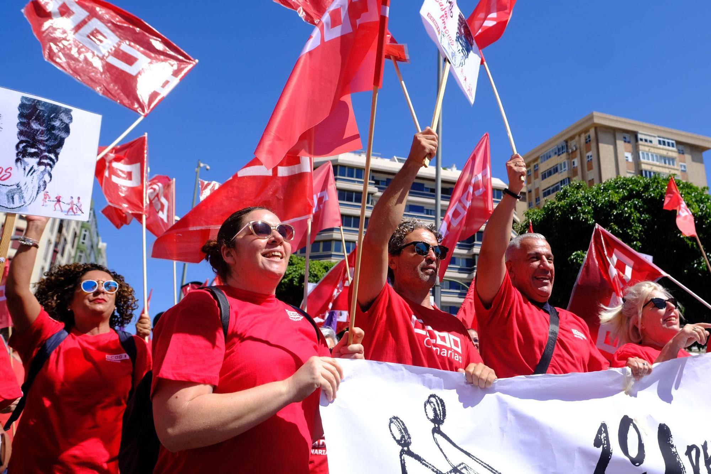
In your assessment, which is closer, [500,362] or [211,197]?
[500,362]

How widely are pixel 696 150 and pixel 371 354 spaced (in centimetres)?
5420

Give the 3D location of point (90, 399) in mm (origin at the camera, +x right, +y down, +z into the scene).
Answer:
(-1452, 891, 3135)

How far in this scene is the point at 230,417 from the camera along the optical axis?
1717 millimetres

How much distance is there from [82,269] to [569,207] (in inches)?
702

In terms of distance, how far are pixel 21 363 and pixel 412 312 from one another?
397 cm

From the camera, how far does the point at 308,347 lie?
7.14 feet

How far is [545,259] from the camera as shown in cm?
332

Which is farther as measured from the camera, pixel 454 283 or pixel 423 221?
pixel 454 283

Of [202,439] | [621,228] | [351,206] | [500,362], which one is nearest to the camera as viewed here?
[202,439]

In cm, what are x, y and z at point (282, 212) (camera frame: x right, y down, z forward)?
(-59, -20, 462)

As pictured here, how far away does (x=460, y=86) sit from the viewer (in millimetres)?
3027

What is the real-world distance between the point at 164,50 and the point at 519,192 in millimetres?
3450

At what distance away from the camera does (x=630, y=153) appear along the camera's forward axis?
4497cm

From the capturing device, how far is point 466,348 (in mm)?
2801

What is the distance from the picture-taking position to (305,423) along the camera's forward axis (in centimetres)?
207

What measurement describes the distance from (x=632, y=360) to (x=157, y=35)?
4.33 metres

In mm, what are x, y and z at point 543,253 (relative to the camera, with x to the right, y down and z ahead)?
(1096, 94, 3332)

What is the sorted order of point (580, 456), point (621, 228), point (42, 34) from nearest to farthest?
point (580, 456) → point (42, 34) → point (621, 228)

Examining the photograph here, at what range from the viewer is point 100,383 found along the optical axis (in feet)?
10.5

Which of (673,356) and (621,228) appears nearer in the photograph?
(673,356)

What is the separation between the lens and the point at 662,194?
1814 cm

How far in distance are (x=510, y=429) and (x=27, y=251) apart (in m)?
2.56
